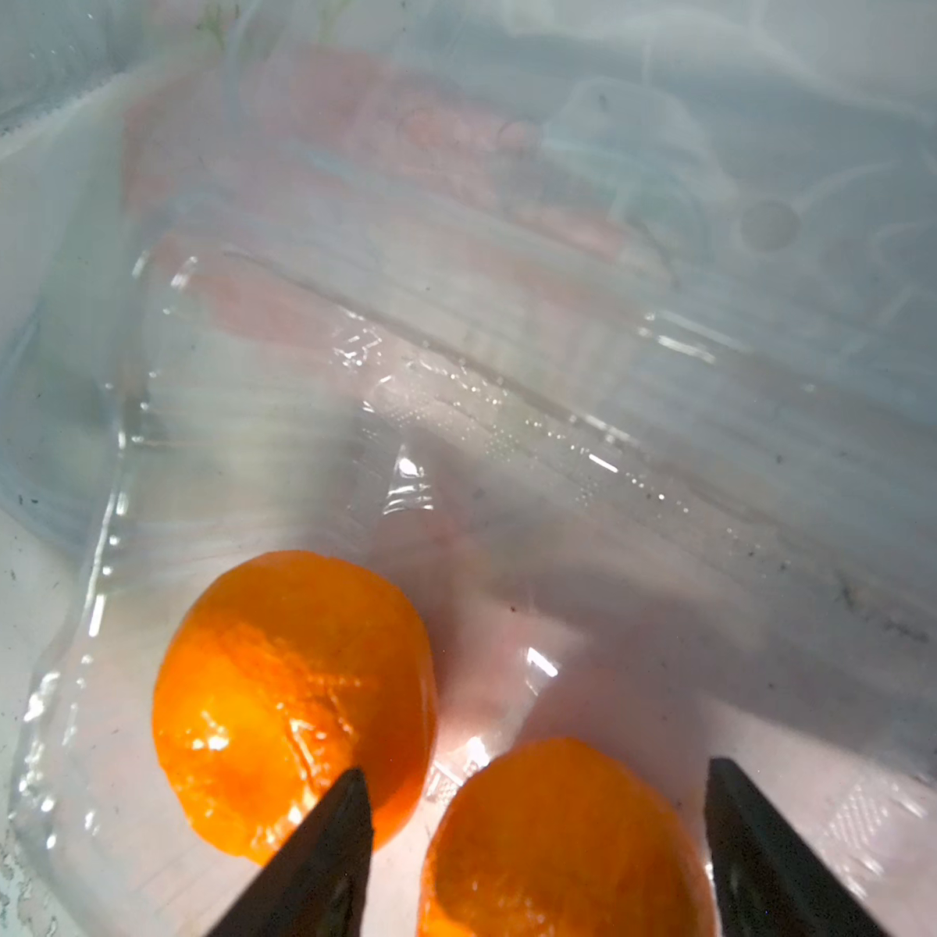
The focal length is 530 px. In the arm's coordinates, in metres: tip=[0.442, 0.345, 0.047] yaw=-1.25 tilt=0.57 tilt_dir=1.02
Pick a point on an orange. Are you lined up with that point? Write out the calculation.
Orange: at (294, 681)
Going straight down, the gripper lands at: (576, 709)
Gap right in the picture ≈ -0.045 m
Gap up in the picture ≈ 0.015 m
Picture right, in the arm's axes = (cos(yaw), sin(yaw)) = (cos(-1.25), sin(-1.25)) = (0.315, -0.949)
Picture up, in the arm's axes = (-sin(yaw), cos(yaw)) = (0.949, 0.315)
Move = gap right × picture right + gap up × picture up = -0.045 × (0.315, -0.949) + 0.015 × (0.949, 0.315) = (0.000, 0.047) m
New position = tip + move = (0.442, 0.345) + (0.000, 0.047) = (0.442, 0.392) m
Distance to move = √(0.000² + 0.047²) = 0.047 m
Lined up (within 0.02 m)? 0.047 ≥ 0.02, so no
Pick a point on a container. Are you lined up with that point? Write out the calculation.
Container: at (607, 320)
Going straight down, the gripper lands at: (576, 709)
Gap right in the picture ≈ 0.007 m
Gap up in the picture ≈ 0.084 m
Picture right, in the arm's axes = (cos(yaw), sin(yaw)) = (cos(-1.25), sin(-1.25)) = (0.315, -0.949)
Picture up, in the arm's axes = (-sin(yaw), cos(yaw)) = (0.949, 0.315)
Move = gap right × picture right + gap up × picture up = 0.007 × (0.315, -0.949) + 0.084 × (0.949, 0.315) = (0.082, 0.020) m
New position = tip + move = (0.442, 0.345) + (0.082, 0.020) = (0.524, 0.365) m
Distance to move = √(0.082² + 0.020²) = 0.084 m
Lined up (within 0.02 m)? 0.084 ≥ 0.02, so no
